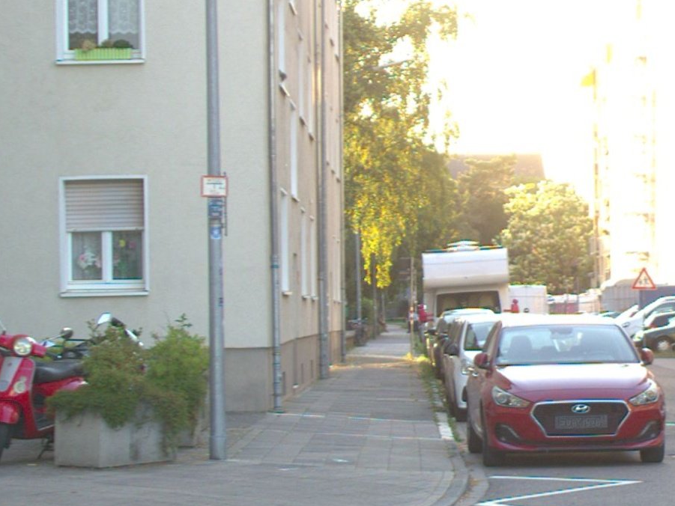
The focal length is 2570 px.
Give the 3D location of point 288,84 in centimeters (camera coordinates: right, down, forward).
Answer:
(-65, -227, 3474)

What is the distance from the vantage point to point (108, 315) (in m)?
34.5

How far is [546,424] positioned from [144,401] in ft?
13.0

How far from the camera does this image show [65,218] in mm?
34568

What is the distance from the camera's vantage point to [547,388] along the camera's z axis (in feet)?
81.8

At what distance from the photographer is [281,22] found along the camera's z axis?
34547mm

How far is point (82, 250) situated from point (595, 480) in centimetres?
1157

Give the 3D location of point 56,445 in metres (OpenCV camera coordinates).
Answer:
(-2.57, 1.75, 23.56)

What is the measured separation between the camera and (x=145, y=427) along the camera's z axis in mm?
22937

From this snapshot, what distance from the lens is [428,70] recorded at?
252 ft

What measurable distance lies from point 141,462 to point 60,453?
1.00m

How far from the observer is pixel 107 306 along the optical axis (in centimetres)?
3460

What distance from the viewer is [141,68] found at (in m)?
34.6

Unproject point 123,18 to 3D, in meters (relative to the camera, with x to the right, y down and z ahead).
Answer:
(-2.90, -3.15, 34.91)

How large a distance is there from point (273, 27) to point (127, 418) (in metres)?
12.6

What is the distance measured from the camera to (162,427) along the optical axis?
76.3ft
